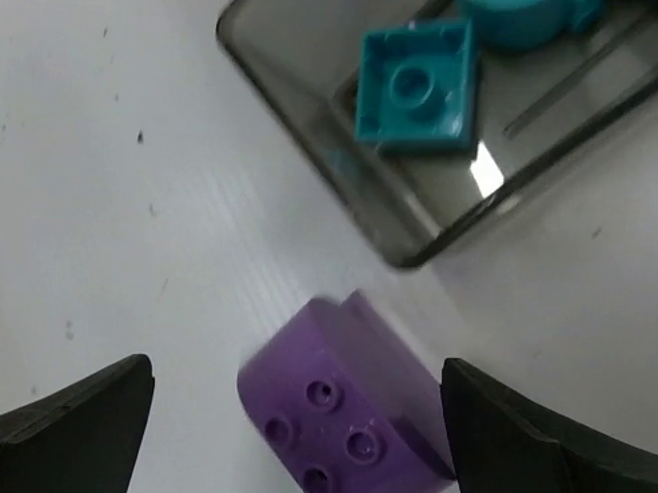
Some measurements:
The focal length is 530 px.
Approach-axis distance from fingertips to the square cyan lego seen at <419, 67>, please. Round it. 3 inches.
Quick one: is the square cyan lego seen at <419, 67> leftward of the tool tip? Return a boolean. False
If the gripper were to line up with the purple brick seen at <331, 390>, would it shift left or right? Right.
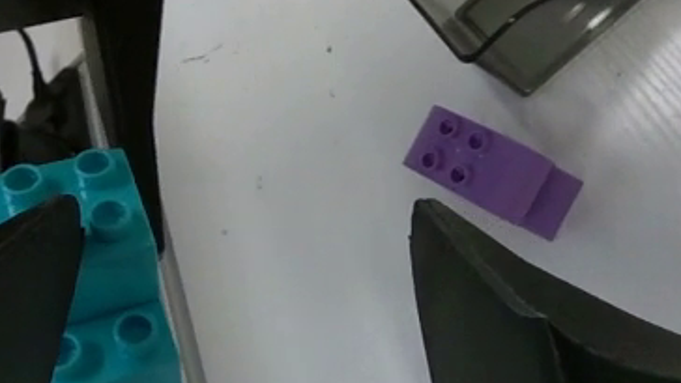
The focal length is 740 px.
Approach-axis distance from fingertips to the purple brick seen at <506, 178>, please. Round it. 4 inches.
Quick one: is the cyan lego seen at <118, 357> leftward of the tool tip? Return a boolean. True
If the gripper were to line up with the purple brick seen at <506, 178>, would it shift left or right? Right.
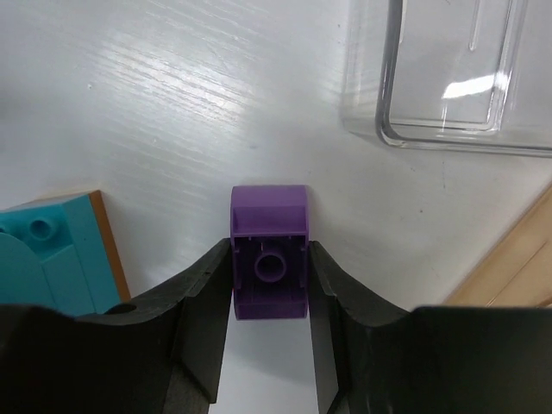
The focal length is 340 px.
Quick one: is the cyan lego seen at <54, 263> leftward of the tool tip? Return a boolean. True
